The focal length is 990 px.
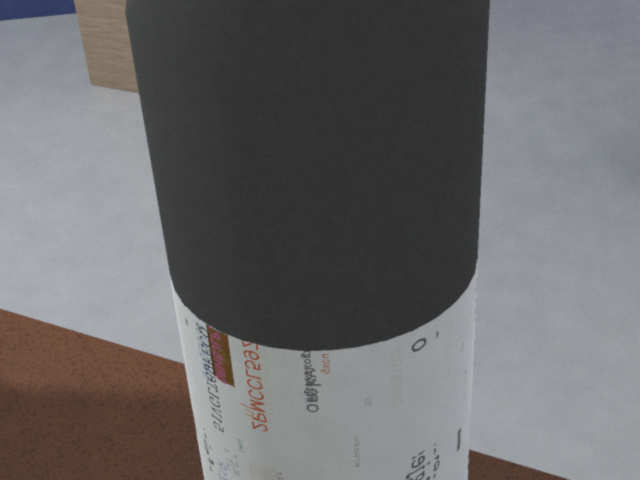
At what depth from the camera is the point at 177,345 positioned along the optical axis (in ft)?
4.827

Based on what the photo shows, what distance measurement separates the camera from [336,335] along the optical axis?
0.806 feet

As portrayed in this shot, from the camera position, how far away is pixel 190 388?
0.967ft

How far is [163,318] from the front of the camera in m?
1.526

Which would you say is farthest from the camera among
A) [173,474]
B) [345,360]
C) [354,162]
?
[173,474]

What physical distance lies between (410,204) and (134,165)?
1.740 m

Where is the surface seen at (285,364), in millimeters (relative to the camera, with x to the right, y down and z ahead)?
(-9, 32, 252)

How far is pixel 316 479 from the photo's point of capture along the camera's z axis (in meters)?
0.275

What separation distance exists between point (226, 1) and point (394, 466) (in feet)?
0.457

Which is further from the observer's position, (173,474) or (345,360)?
(173,474)

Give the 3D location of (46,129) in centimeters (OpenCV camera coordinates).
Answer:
(-57.1, -23.1, 206.6)

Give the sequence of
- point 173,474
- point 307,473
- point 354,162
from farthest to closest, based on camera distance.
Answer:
1. point 173,474
2. point 307,473
3. point 354,162

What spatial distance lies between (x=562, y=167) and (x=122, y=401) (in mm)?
1491

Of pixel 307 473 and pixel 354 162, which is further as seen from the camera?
pixel 307 473

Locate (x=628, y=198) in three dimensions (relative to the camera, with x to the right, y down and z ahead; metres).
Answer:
(0.541, -0.073, 1.736)

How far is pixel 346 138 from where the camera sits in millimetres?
215

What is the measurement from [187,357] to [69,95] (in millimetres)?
2012

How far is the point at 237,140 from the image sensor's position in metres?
0.218

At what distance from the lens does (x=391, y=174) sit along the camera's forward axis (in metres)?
0.223

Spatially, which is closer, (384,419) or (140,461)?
(384,419)

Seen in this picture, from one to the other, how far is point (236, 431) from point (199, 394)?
0.054 ft

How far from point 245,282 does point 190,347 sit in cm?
4.3

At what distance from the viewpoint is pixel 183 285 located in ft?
0.856
